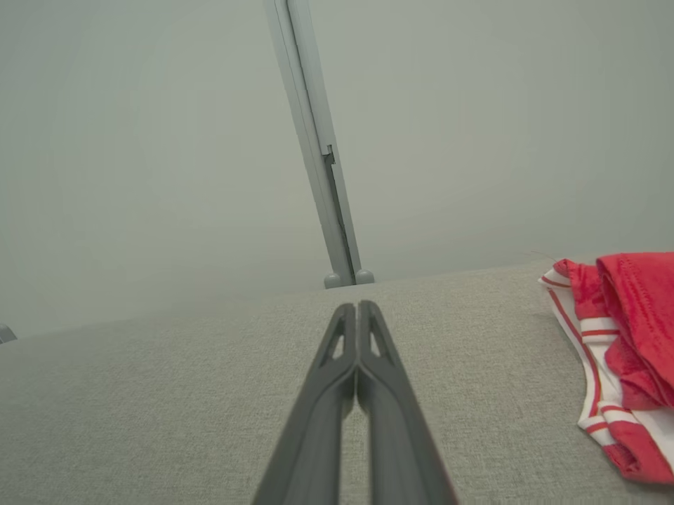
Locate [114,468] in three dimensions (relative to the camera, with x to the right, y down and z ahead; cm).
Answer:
(-15.1, 14.6, 22.5)

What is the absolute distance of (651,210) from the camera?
607mm

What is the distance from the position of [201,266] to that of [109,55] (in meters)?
0.43

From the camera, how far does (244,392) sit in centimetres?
26.7

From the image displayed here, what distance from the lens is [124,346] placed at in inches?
15.80

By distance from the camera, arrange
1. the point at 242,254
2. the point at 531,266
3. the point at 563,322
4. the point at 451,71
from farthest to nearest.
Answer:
the point at 242,254 > the point at 451,71 > the point at 531,266 > the point at 563,322

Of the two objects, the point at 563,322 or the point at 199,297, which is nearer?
the point at 563,322

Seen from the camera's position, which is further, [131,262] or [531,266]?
[131,262]

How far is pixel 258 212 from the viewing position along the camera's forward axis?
2.400ft

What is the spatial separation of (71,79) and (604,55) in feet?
3.06

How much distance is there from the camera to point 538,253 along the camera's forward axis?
0.67m

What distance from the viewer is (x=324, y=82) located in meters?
0.62

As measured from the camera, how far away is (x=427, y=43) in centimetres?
57.8

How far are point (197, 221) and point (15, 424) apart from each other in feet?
1.67

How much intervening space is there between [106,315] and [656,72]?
1.24 m

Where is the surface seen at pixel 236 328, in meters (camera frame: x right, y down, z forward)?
(-0.109, 0.083, 0.373)

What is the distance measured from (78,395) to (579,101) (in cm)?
78.9

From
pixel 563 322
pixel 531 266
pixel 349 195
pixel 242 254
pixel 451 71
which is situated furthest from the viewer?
pixel 242 254

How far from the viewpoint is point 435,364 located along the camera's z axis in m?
0.25

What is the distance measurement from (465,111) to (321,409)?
64.2cm

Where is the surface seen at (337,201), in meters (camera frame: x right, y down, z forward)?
(0.001, -0.102, 0.716)

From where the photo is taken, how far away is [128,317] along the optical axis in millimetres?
881

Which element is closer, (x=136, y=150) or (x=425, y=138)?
(x=425, y=138)
